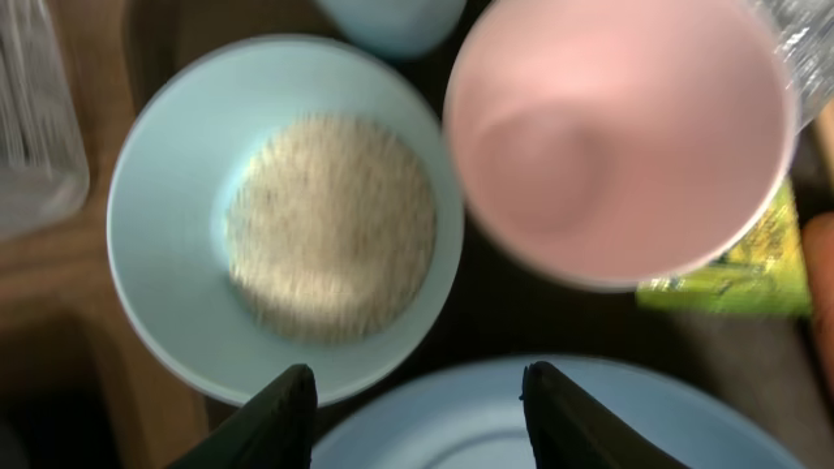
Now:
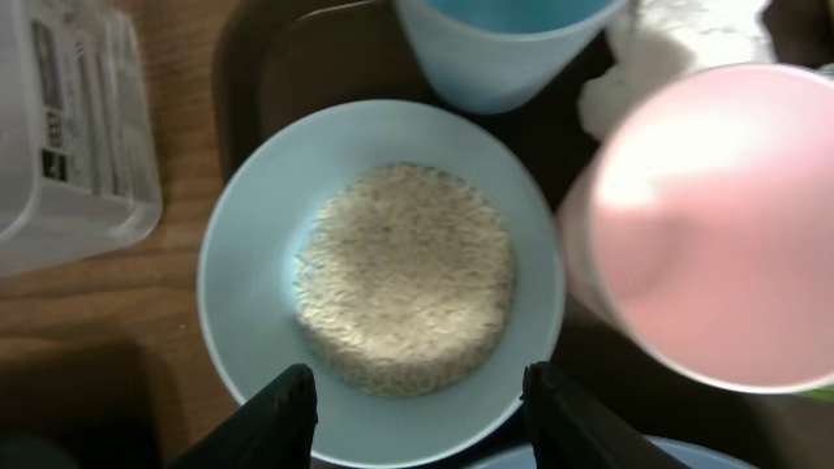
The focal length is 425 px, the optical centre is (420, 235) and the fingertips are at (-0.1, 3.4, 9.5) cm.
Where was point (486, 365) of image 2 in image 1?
[410, 307]
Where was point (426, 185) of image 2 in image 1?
[343, 133]
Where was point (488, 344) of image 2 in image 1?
[411, 287]
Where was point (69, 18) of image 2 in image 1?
out of view
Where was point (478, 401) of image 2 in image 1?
[397, 339]
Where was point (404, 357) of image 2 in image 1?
[332, 306]
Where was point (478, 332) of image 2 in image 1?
[401, 275]
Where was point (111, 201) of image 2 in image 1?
[27, 174]
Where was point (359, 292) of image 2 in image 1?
[284, 245]
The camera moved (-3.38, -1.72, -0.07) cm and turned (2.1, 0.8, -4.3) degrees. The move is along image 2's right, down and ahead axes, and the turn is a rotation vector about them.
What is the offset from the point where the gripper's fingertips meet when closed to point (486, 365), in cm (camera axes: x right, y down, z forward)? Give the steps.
In image 1: (410, 307)
Lens distortion: small
Corrected for the turn = (410, 307) rotated by (-2.1, -0.8, 4.3) degrees = (398, 322)
Disparity in x = 398 - 486 = -88 px
Pixels from centre = 398 - 420 = -22 px
Depth = (focal length * move right - pixels from centre * move ahead) / disparity = (425 * (-3.38) - (-22) * (-0.07)) / (-88) = (-1436.5 - 1.54) / (-88) = -1438.04 / (-88) = 16.3 cm
Right of the camera = (x - centre x) * depth / focal length = (486 - 420) * 16.3 / 425 = 2.5 cm
Down from the camera = (y - centre y) * depth / focal length = (365 - 235) * 16.3 / 425 = 5.0 cm
From the fingertips = (right, down, depth) - fingertips = (2.5, 5.0, 16.3) - (-0.1, 3.4, 9.5) = (2.6, 1.6, 6.8) cm
Between the fingers? no
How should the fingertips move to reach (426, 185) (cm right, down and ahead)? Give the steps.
In image 1: (343, 133)
Lens distortion: small
Corrected for the turn = (343, 133) rotated by (-2.1, -0.8, 4.3) degrees = (345, 143)
Disparity in x = 345 - 426 = -81 px
Pixels from centre = 345 - 420 = -75 px
Depth = (focal length * move right - pixels from centre * move ahead) / disparity = (425 * (-3.38) - (-75) * (-0.07)) / (-81) = (-1436.5 - 5.25) / (-81) = -1441.75 / (-81) = 17.8 cm
Right of the camera = (x - centre x) * depth / focal length = (426 - 420) * 17.8 / 425 = 0.3 cm
Down from the camera = (y - centre y) * depth / focal length = (185 - 235) * 17.8 / 425 = -2.1 cm
From the fingertips = (right, down, depth) - fingertips = (0.3, -2.1, 17.8) - (-0.1, 3.4, 9.5) = (0.4, -5.5, 8.3) cm
Between the fingers? no
